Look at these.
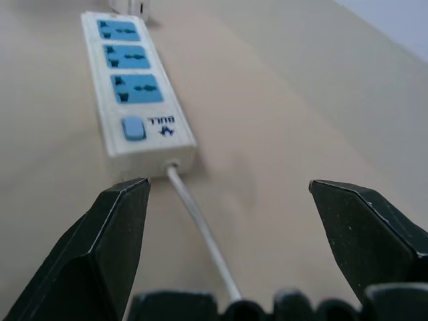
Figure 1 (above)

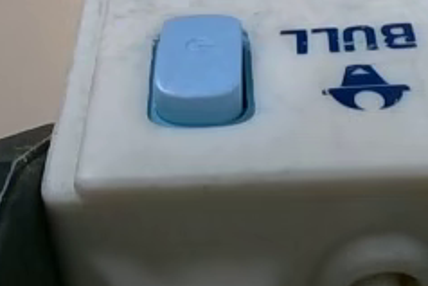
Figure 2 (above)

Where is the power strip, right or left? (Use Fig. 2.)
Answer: Right.
